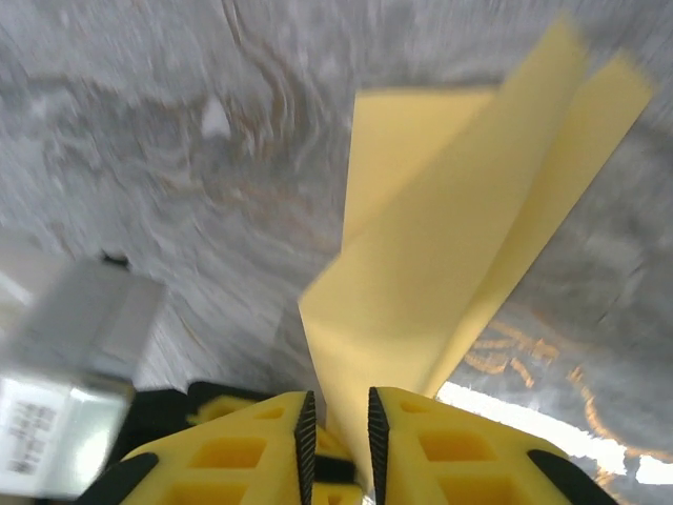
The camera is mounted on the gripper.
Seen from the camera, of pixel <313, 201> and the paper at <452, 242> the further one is pixel <313, 201>.
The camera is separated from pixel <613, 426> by 105mm.
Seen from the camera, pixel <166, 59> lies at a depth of 207mm.
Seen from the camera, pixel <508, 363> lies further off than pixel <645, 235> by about 23mm.
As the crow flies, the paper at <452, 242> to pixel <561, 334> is 39mm.
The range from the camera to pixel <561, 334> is 110mm.
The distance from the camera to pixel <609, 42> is 96mm.
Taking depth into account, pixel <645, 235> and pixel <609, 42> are 46mm apart.
